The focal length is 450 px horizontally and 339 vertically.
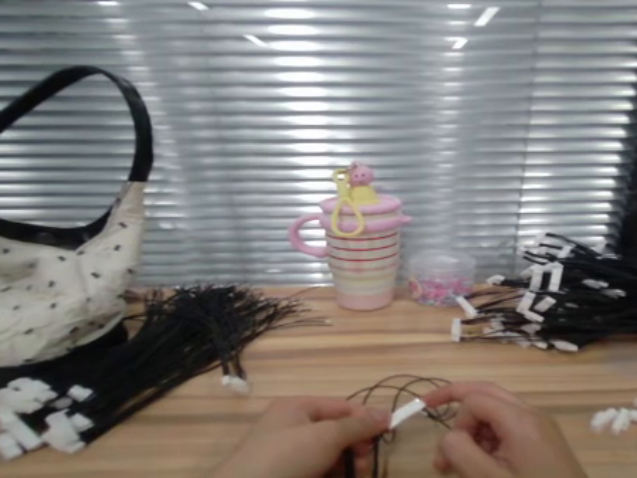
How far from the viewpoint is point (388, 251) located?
1.665 ft

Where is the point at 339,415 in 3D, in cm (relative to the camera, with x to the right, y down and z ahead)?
(1.6, 15.3, 30.4)

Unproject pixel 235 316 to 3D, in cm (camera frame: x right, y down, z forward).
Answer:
(-8.5, 11.3, 53.6)

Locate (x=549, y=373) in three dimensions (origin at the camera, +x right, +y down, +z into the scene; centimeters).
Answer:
(20.6, 16.1, 37.7)

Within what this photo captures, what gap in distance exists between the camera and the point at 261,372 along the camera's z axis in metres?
0.43

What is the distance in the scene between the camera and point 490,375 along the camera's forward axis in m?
0.39

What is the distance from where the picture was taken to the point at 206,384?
16.53 inches

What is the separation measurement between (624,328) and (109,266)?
1.591 ft

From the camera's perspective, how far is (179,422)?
38.0 cm

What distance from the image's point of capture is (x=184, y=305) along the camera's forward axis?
559 millimetres

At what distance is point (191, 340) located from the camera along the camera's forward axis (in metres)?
0.48

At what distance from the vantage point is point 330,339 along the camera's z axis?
47.3cm

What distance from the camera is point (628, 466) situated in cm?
26.8
